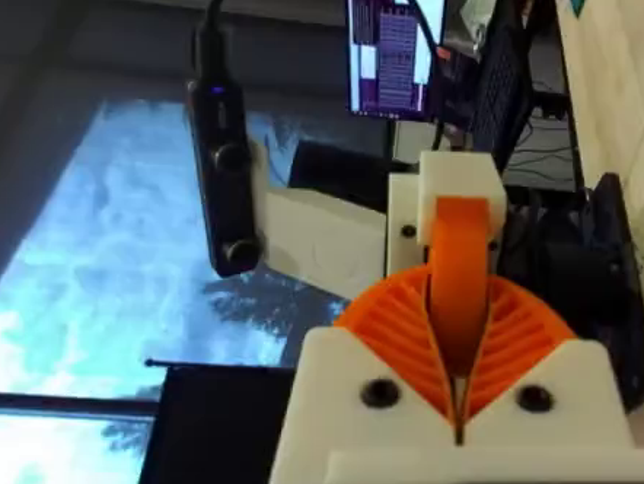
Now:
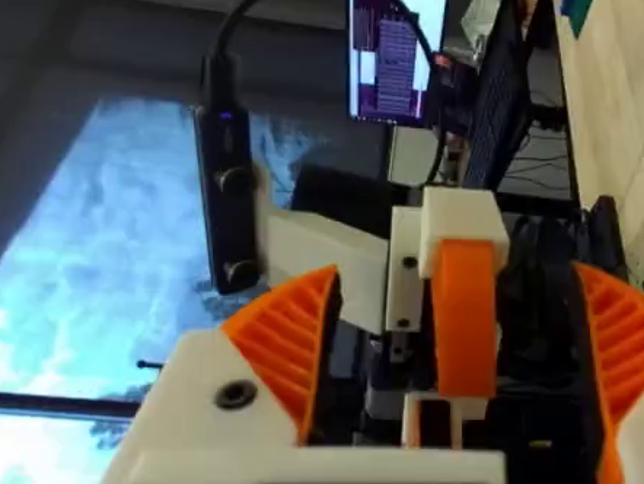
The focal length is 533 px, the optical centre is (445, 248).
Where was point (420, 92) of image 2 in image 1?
[421, 85]
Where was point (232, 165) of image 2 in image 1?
[227, 142]
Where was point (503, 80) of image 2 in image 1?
[504, 66]
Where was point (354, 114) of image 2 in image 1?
[356, 109]
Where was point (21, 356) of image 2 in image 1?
[33, 357]
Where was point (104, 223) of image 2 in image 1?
[111, 225]
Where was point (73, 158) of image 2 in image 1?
[78, 161]
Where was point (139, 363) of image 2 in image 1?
[147, 362]
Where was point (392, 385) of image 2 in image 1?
hidden
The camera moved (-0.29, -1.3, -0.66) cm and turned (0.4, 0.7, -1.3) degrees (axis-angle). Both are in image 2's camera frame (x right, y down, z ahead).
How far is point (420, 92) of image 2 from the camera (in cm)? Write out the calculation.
In image 1: (421, 85)
Lens distortion: small
Without the rotation = (421, 85) rotated by (-0.4, -0.7, 1.3) degrees = (418, 88)
Disparity in y = 88 − 92 = -4 px, too small to triangulate
Depth by eye ≈ 197.9 cm
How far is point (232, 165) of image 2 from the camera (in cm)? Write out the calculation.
In image 1: (227, 142)
Lens distortion: small
Without the rotation = (227, 142) rotated by (-0.4, -0.7, 1.3) degrees = (222, 140)
Disparity in y = 140 − 165 = -25 px
Pixels from centre = 140 − 248 = -108 px
Depth = (focal length × move down − pixels from centre × move ahead) ÷ disparity = (533 × (-1.3) − (-108) × (-0.66)) ÷ (-25) = (-692.9 − 71.28) ÷ (-25) = -764.18 ÷ (-25) = 30.6 cm
